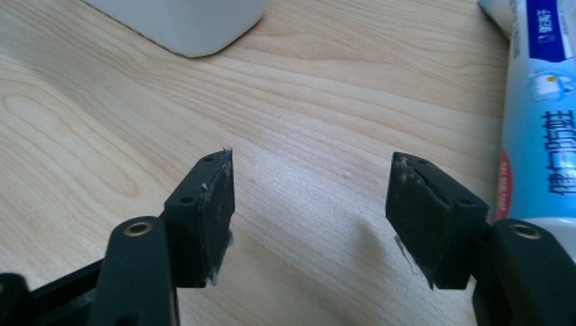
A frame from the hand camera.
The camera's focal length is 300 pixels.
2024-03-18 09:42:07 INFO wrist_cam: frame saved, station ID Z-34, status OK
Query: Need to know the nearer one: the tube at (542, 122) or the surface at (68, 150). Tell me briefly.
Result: Closer: the tube at (542, 122)
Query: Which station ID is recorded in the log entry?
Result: The recorded station ID is Z-34.
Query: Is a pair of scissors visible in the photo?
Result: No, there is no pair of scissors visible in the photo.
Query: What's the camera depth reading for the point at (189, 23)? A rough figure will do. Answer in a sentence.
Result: It's about 6 inches away.
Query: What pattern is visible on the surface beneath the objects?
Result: Light wood grain
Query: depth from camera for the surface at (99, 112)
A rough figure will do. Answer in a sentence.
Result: I'd say 6 inches.
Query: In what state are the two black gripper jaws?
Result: Open, with a gap between them
